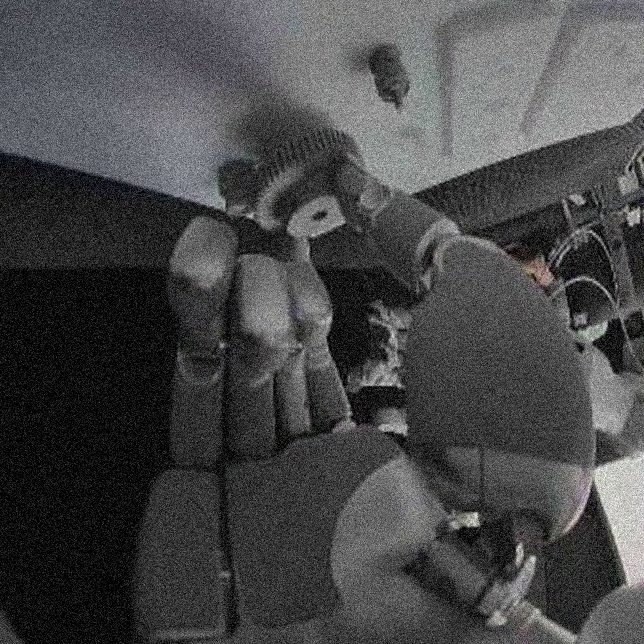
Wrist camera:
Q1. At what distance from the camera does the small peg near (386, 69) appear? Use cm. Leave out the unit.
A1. 7.5

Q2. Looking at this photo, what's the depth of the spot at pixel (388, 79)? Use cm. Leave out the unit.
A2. 7.6

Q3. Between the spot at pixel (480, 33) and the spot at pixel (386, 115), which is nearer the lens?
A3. spot at pixel (480, 33)

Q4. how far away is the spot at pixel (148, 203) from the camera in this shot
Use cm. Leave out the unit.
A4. 14.4

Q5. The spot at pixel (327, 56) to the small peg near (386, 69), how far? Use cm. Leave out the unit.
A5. 2.4

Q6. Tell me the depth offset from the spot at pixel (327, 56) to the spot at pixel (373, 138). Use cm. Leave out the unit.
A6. 5.8

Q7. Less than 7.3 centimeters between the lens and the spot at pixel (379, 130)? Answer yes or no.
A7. no

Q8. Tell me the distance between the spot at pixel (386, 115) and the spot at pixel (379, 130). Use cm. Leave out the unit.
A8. 1.3

